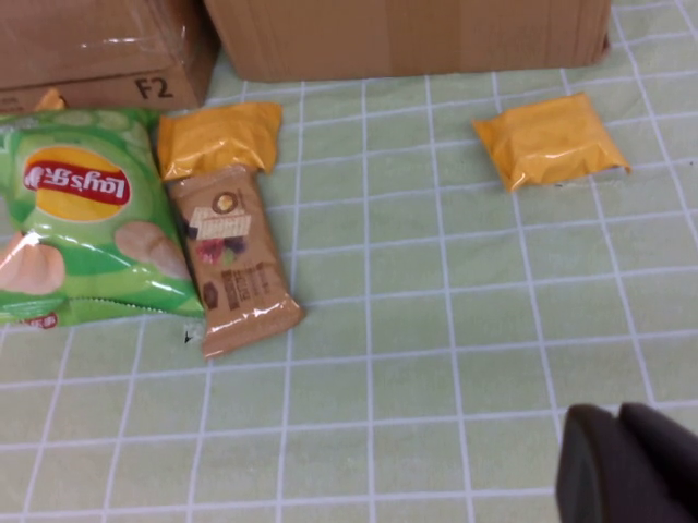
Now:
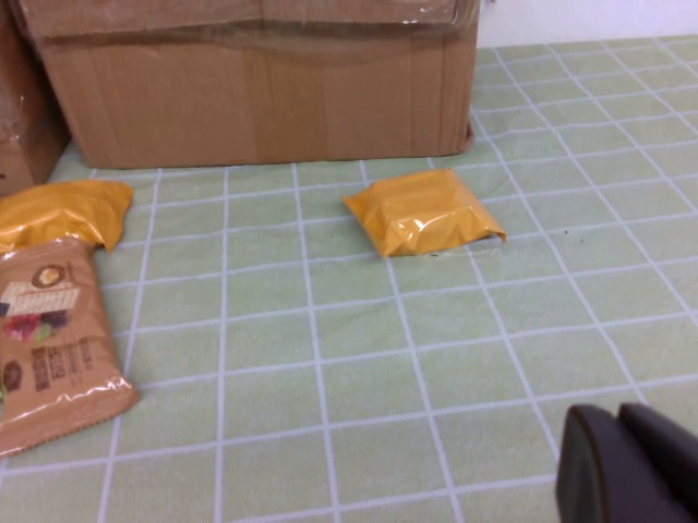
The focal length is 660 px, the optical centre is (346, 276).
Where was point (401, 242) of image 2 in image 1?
[528, 177]
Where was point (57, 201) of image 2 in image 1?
[222, 128]
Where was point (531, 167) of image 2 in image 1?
[667, 82]
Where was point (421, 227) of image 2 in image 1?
[548, 160]
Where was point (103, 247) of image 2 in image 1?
[263, 171]
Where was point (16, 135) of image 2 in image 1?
[181, 61]
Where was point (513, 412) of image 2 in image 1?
[615, 347]
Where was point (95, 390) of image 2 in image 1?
[272, 309]
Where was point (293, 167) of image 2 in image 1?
[427, 81]
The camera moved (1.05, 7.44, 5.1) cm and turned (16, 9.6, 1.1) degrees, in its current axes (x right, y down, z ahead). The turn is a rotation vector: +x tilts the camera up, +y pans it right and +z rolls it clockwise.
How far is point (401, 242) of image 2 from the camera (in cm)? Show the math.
In image 1: (528, 177)
Lens distortion: small
Without the rotation = (528, 177) rotated by (-16, -9.6, -1.1) degrees = (412, 361)
Shift in y = 361 - 242 = 119 px
Pixels from centre = 361 - 276 = 85 px
Depth = (focal length * move down - pixels from centre * move ahead) / shift = (660 * 7.44 - 85 * 5.1) / 119 = (4910.4 - 433.5) / 119 = 4476.9 / 119 = 37.6 cm
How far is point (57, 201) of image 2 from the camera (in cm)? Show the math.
In image 1: (222, 128)
Lens distortion: small
Without the rotation = (222, 128) rotated by (-16, -9.6, -1.1) degrees = (105, 316)
Shift in y = 316 - 201 = 115 px
Pixels from centre = 316 - 276 = 40 px
Depth = (focal length * move down - pixels from centre * move ahead) / shift = (660 * 7.44 - 40 * 5.1) / 115 = (4910.4 - 204) / 115 = 4706.4 / 115 = 40.9 cm
